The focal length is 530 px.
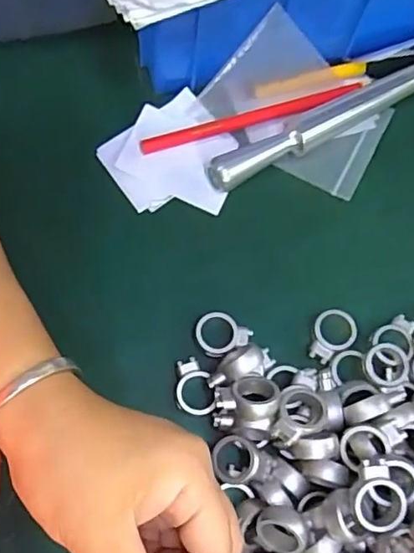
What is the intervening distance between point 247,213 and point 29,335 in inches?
7.00

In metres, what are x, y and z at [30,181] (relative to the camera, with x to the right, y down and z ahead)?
(-0.117, -0.060, 0.357)

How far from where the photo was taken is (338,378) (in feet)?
1.030

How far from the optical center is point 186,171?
1.177 feet

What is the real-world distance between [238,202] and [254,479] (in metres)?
0.176

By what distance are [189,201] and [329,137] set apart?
0.103 metres

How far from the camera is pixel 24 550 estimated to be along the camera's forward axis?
10.49 inches

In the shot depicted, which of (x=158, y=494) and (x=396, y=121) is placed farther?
(x=396, y=121)

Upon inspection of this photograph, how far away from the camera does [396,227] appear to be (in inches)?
14.26

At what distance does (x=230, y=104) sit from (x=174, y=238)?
10.2 cm

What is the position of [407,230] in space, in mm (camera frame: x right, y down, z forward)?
(129, -27, 362)

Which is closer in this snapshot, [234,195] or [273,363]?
[273,363]

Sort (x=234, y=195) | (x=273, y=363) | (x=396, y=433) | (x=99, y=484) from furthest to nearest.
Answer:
(x=234, y=195) > (x=273, y=363) > (x=396, y=433) > (x=99, y=484)

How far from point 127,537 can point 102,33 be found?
345 millimetres

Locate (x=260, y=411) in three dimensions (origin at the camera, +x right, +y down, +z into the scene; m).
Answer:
(0.028, 0.072, 0.275)

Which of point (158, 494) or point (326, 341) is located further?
point (326, 341)

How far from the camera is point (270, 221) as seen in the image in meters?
0.355

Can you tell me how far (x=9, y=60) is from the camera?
386 millimetres

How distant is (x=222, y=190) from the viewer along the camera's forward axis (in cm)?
35.1

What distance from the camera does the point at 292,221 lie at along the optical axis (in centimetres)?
35.9

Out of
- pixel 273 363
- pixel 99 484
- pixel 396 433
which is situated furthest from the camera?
pixel 273 363

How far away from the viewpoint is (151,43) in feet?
1.241

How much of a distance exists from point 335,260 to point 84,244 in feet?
0.525
